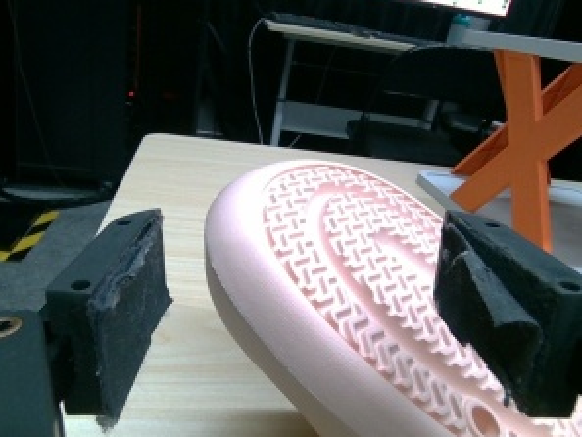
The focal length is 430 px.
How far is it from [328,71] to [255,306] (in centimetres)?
216.6

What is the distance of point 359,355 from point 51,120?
1.697 meters

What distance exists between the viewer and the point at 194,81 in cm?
172.2

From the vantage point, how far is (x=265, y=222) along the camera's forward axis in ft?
0.433

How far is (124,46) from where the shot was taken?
1452 millimetres

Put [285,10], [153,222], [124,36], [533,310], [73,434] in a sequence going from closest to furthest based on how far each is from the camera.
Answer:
[533,310] → [153,222] → [73,434] → [124,36] → [285,10]

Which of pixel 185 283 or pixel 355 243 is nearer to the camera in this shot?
pixel 355 243

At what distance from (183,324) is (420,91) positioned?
1312 mm

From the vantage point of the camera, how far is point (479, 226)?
96 mm

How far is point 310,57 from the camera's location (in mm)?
2112

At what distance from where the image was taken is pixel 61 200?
5.039ft

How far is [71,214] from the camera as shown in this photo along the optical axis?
4.969 feet

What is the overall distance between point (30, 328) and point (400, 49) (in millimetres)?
1844

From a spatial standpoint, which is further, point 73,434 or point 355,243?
point 73,434

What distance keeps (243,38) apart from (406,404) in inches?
89.27

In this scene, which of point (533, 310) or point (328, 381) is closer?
point (533, 310)

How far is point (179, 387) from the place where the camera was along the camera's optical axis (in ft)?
0.639

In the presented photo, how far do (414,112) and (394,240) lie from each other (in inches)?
86.77

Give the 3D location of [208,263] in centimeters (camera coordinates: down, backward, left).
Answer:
(1.4, -12.7, 2.5)

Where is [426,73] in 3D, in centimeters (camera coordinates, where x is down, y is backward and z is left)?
(-44.3, -132.0, -41.1)

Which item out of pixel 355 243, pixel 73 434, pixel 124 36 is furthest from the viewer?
pixel 124 36

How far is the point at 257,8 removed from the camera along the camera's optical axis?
2085 mm

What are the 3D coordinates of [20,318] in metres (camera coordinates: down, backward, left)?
(0.015, -0.063, 0.042)
